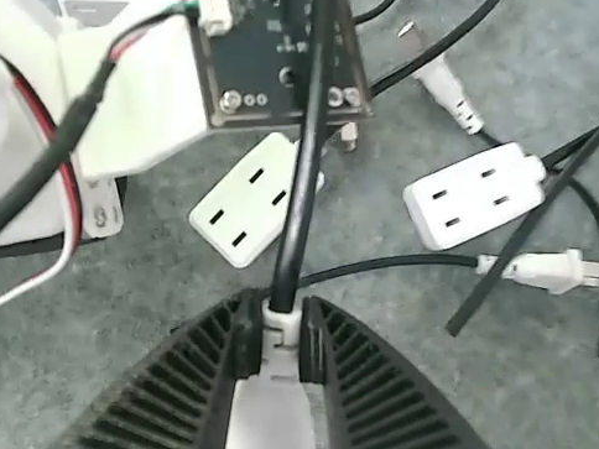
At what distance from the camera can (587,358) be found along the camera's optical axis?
0.231 m

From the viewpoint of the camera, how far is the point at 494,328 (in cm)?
23.1

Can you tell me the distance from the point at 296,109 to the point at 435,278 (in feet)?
0.402

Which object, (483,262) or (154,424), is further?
(483,262)

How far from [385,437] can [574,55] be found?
0.223m

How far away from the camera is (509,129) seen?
0.794 feet

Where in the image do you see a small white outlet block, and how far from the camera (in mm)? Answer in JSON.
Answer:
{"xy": [254, 200], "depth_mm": 211}

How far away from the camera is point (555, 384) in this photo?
23.0 cm

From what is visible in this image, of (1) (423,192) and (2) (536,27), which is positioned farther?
(2) (536,27)

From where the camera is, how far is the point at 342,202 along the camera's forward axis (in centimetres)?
23.5

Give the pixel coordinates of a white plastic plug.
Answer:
(271, 413)

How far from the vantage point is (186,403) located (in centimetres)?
9.4

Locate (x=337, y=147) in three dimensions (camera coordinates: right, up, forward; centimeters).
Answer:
(1.6, 3.3, 23.8)

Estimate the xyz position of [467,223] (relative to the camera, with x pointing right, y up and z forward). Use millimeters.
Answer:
(66, 0, 216)

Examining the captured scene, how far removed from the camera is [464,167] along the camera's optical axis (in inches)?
8.64

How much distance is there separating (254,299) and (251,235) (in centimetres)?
8.4

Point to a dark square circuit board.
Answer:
[271, 36]

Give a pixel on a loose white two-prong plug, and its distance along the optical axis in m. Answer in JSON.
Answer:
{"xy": [545, 270], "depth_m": 0.219}

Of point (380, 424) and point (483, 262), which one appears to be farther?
point (483, 262)

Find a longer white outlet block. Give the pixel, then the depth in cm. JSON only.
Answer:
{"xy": [478, 198], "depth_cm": 21.8}

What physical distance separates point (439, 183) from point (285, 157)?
6.2cm

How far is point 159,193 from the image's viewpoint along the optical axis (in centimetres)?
23.3
